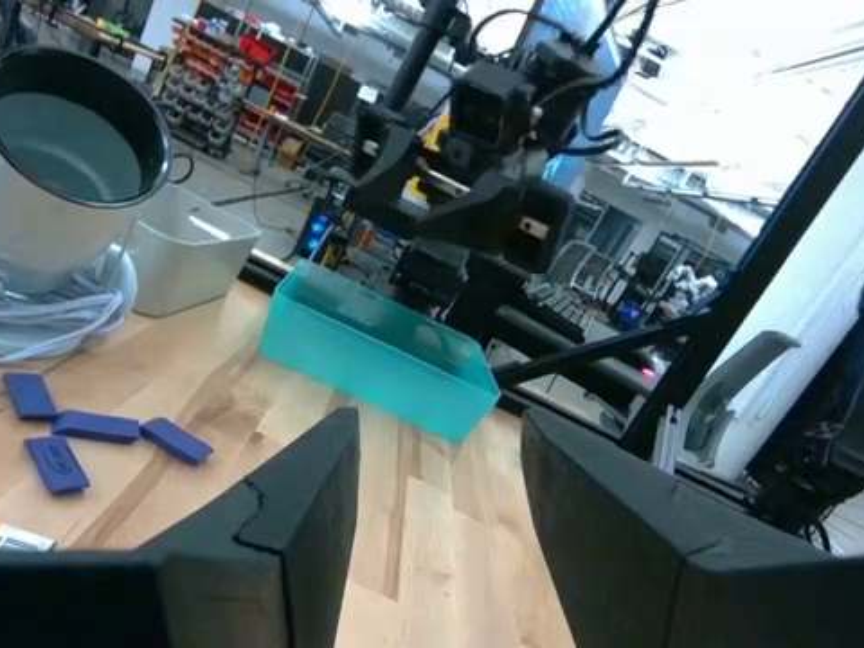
To line up with the small blue-purple block at (78, 423), the gripper should sidestep left.
best vertical move in the frame to get closer to the small blue block at (161, 431): down
Best lateral move for the gripper to line up with the small blue block at (161, 431): left.
